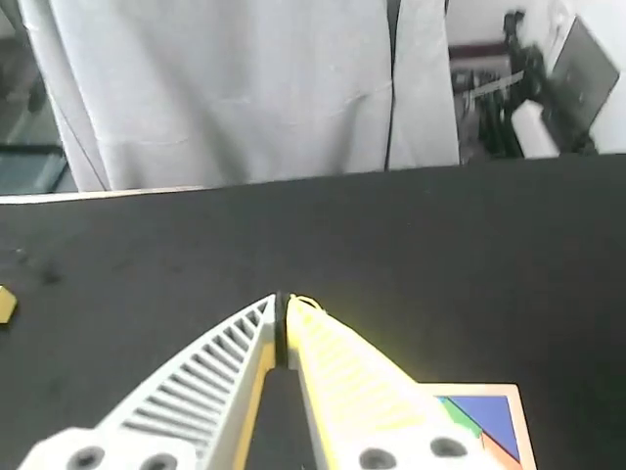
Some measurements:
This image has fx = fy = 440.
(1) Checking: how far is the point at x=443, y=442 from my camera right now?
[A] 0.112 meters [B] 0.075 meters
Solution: [B]
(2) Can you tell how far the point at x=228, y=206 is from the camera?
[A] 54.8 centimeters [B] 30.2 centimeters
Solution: [A]
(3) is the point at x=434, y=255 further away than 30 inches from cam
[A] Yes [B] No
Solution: [B]
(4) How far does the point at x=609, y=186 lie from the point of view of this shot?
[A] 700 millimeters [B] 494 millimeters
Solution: [B]
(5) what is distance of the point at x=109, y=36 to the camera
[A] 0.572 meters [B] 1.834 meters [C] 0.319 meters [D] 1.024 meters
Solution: [A]
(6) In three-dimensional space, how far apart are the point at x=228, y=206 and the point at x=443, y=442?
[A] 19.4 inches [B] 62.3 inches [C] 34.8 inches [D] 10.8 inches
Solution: [A]
